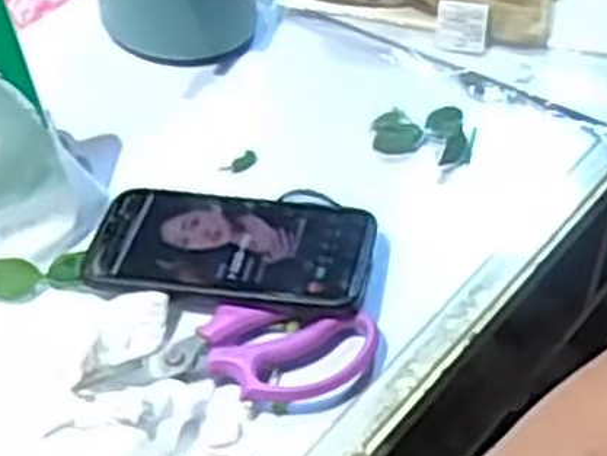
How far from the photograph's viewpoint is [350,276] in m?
0.567

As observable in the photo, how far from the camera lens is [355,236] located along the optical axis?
0.583 m

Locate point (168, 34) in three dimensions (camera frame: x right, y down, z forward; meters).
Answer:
(-0.087, -0.130, 0.692)

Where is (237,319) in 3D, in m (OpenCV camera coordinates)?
(-0.034, 0.050, 0.566)

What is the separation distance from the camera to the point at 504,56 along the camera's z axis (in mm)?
679

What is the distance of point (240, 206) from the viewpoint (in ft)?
1.991

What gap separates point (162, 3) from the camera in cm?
67.6

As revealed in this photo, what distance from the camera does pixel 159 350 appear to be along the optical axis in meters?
0.566

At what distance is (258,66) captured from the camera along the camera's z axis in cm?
74.4

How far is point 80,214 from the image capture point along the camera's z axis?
2.014 feet

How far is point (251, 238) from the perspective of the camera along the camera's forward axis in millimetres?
590

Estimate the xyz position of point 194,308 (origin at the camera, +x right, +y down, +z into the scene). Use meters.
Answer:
(-0.058, 0.044, 0.579)
